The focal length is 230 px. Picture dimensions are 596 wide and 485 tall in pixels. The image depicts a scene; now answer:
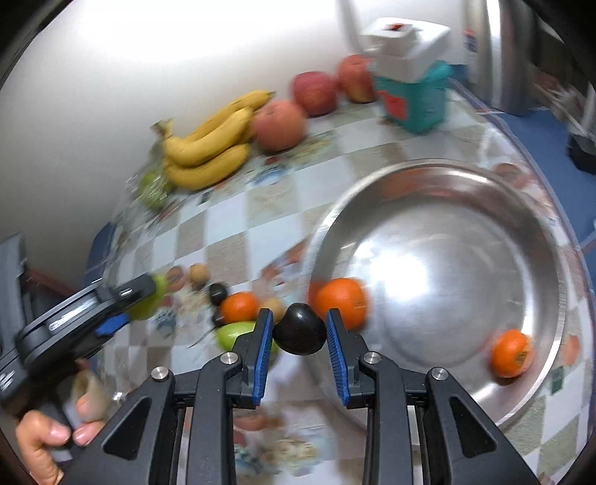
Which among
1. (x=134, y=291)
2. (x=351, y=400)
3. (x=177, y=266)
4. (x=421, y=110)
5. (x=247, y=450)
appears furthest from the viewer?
(x=177, y=266)

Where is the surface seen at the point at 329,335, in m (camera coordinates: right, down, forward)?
(0.016, 0.038, 0.105)

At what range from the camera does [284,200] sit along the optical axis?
25.6 cm

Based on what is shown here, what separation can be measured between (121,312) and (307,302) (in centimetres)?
14.4

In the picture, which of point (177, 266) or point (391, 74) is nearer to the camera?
point (391, 74)

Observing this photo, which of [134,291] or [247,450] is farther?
[247,450]

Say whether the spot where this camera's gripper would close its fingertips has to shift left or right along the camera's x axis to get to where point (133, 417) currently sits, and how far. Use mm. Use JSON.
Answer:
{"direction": "left", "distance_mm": 52}

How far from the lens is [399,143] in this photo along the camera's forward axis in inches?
8.91

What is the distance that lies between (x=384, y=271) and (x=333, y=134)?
196 mm

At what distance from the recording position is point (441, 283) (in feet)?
0.53

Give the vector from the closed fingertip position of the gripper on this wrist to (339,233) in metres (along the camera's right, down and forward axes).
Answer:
(0.035, -0.056, 0.062)

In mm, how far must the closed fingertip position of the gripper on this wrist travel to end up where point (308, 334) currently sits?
20

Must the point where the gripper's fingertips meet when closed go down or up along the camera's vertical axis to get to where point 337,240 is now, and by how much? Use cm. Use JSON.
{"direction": "up", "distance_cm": 5.0}

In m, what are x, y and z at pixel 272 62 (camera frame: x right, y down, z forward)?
(-0.041, -0.327, 0.280)

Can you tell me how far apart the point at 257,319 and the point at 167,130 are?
37.6 centimetres

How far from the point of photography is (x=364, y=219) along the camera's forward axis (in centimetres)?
19.6

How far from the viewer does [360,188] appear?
186 millimetres

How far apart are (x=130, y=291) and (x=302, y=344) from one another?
13.3cm

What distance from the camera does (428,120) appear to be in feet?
0.66

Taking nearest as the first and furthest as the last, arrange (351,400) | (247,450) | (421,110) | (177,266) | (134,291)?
(351,400)
(134,291)
(247,450)
(421,110)
(177,266)

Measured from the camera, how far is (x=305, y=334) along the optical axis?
0.360 ft

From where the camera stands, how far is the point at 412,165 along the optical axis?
0.17 metres

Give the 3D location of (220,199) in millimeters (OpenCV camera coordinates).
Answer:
(-108, -80, 304)

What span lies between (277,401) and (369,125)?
1.091 ft

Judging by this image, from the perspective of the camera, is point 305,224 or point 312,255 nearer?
point 312,255

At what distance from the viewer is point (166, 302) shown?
28.2 cm

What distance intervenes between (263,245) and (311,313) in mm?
143
